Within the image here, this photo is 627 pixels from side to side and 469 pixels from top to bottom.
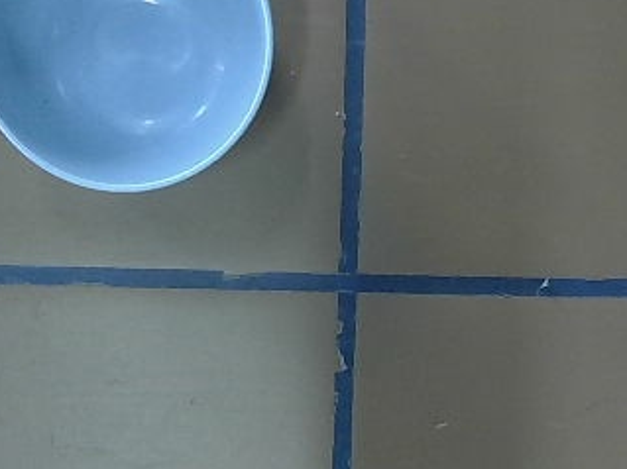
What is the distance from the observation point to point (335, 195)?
466 millimetres

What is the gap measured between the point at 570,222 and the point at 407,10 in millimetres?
136

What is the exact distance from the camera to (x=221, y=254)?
1.535 ft

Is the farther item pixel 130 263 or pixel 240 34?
pixel 130 263

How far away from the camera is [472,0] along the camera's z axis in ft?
1.513

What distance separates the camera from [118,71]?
45.8 centimetres

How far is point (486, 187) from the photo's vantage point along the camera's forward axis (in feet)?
1.530

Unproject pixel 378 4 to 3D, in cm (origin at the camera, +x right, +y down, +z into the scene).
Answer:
(3.3, -11.5, 46.1)

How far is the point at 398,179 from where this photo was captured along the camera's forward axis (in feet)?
1.529

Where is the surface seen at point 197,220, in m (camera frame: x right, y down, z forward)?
(-0.059, -0.007, 0.467)

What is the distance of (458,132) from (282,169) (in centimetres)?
9.2

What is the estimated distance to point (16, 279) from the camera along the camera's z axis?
0.468m

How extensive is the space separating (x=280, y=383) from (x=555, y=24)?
23.1cm

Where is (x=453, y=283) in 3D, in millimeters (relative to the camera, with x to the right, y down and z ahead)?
(72, 25, 469)

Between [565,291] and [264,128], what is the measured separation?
0.578 ft

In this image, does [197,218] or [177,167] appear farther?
[197,218]

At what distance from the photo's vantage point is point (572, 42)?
1.518 ft

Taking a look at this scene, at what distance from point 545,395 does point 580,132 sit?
137 millimetres

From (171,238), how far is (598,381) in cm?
23.4

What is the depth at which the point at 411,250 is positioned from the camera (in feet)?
1.535
